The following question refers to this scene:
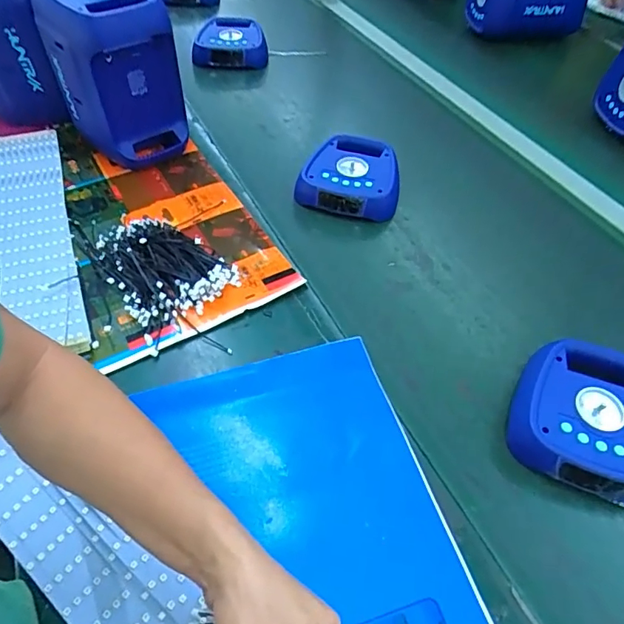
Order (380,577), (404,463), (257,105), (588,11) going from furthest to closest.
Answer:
(588,11) > (257,105) > (404,463) > (380,577)

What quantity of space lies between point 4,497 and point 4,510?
12mm

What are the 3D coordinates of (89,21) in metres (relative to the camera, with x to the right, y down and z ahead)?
(-0.278, -0.363, 0.610)

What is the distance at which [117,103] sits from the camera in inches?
27.73

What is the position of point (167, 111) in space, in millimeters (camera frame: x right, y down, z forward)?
(-227, -316, 766)

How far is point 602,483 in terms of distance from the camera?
19.04 inches

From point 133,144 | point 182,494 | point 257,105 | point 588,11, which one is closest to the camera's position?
point 182,494

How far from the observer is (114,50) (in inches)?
25.24

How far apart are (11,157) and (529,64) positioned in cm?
109.5

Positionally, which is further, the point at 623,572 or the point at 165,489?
the point at 623,572

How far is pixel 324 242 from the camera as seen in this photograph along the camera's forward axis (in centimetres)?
74.0

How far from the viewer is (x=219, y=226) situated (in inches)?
28.46

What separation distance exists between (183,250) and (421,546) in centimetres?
45.5

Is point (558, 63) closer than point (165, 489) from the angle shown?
No

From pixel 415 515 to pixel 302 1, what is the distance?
3.866ft

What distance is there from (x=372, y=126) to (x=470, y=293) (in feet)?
1.831

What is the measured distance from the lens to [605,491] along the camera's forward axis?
48.5 centimetres

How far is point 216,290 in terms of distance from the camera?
0.625 m

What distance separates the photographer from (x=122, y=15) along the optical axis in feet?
2.006

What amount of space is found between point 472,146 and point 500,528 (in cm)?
66.6

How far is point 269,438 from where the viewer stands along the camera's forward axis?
52.6cm

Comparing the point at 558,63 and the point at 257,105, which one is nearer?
the point at 257,105

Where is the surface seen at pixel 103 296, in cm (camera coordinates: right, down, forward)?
(-27.0, -2.0, 63.0)
